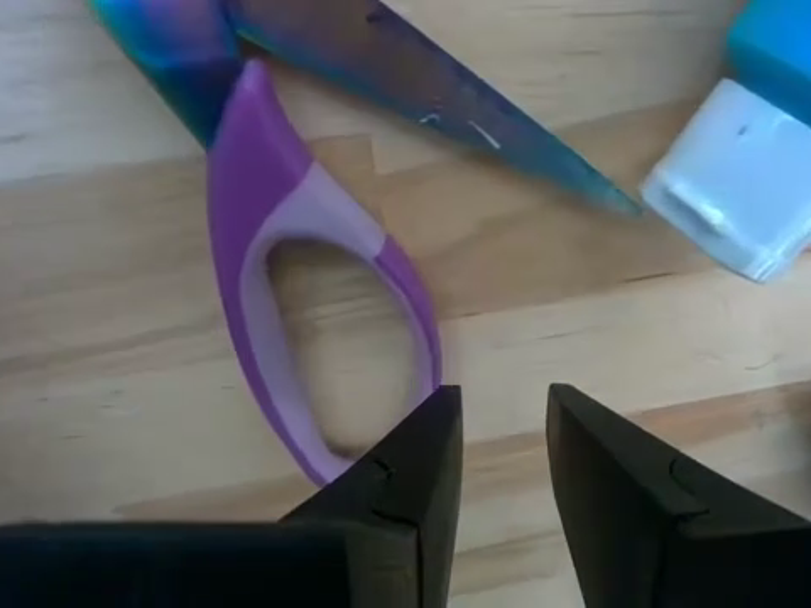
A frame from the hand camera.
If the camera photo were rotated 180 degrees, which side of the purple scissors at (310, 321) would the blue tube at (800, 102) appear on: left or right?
left
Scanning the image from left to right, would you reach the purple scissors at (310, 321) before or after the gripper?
before
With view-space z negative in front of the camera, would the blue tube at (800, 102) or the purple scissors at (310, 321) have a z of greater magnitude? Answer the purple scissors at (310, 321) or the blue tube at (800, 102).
the purple scissors
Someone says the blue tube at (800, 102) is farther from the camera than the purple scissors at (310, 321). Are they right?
no
